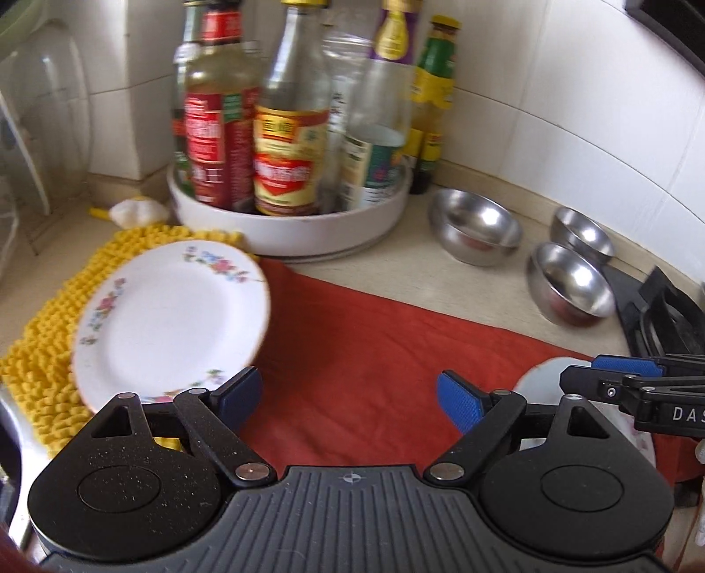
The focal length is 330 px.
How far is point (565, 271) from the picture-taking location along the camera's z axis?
0.329 m

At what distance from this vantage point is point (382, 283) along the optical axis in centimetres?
32.4

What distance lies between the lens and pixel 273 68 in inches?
7.78

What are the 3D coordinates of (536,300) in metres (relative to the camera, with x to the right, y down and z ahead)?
(0.191, 0.003, 0.303)

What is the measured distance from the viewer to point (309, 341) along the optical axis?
0.259 meters

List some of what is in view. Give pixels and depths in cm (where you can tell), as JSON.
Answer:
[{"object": "dish rack", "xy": [27, 132]}, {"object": "white turntable tray", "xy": [291, 225], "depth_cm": 28.1}, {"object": "garlic bulb", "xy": [137, 210], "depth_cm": 28.8}, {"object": "white floral plate", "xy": [172, 322], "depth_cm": 22.9}, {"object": "yellow mat", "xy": [40, 353]}]

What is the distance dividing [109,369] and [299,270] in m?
0.198

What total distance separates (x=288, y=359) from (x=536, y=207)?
0.463 m

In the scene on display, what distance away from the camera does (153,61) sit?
0.860 ft

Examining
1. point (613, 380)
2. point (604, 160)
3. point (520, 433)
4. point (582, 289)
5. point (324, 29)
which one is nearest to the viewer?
point (520, 433)

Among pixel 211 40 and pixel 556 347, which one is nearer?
pixel 211 40

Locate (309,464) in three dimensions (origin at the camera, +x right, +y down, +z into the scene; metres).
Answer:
(-0.027, 0.106, 0.189)

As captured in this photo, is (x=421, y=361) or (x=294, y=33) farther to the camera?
(x=421, y=361)

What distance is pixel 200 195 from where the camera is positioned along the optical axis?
276 mm

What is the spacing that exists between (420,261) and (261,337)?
0.210m

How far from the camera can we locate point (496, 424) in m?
0.078

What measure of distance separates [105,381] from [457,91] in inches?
21.47

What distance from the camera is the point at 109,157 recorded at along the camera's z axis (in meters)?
0.320
